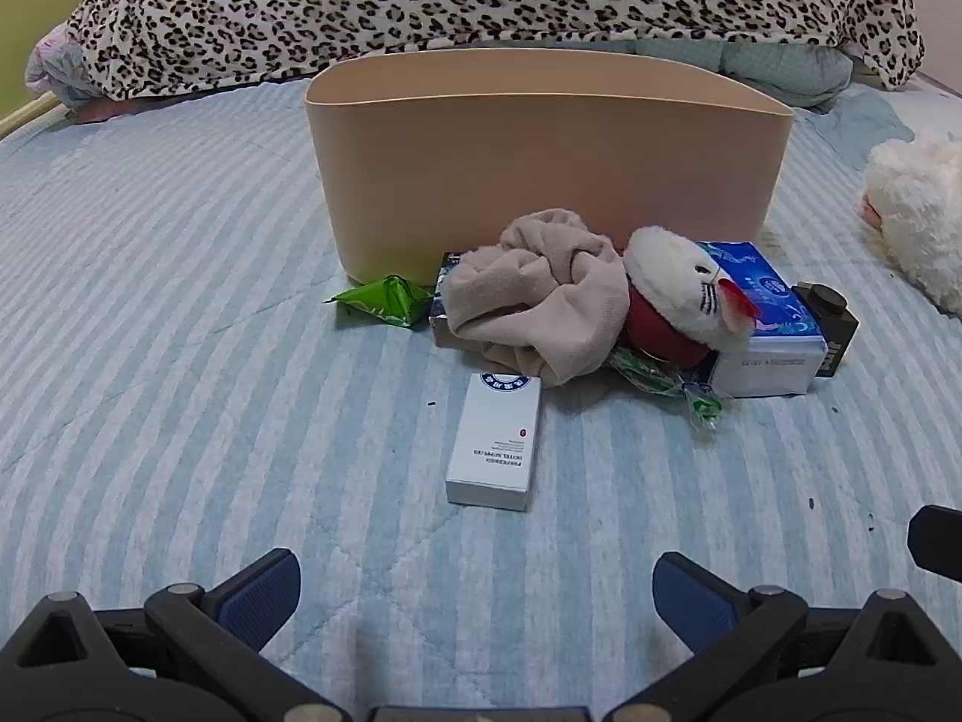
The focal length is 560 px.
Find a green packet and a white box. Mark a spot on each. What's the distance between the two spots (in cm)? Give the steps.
Green packet: at (392, 299), depth ≈ 28.8 cm
White box: at (496, 431), depth ≈ 22.4 cm
Difference across the image ≈ 8.6 cm
Depth difference = 28.8 − 22.4 = 6.4 cm
Straight-line distance = √(difference across the image² + depth difference²) = √(8.6² + 6.4²) = 10.7 cm
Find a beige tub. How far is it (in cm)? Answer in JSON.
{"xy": [438, 146], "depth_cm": 25.1}
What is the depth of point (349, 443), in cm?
23.8
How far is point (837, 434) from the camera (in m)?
0.24
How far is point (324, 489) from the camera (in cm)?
22.3
